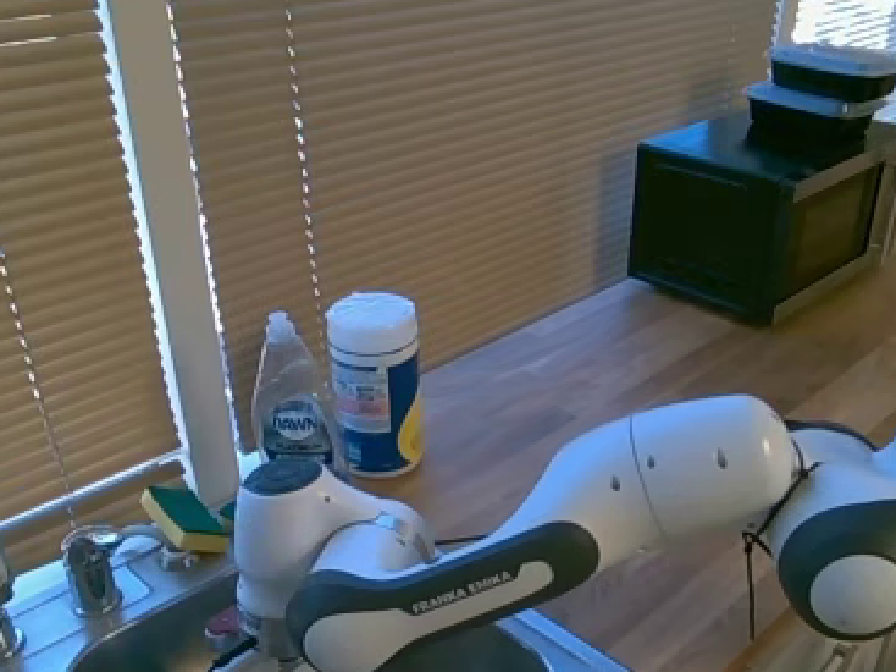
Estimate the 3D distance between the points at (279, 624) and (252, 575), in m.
0.054
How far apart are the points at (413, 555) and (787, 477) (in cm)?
31.4
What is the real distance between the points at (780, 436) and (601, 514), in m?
0.146
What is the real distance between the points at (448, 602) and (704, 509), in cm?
20.8
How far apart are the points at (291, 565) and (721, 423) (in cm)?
38.4
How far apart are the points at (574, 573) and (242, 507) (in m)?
0.297
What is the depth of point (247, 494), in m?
0.853
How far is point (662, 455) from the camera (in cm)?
74.9
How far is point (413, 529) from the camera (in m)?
0.870
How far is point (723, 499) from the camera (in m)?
0.741
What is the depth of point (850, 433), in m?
0.820
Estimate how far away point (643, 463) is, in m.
0.754
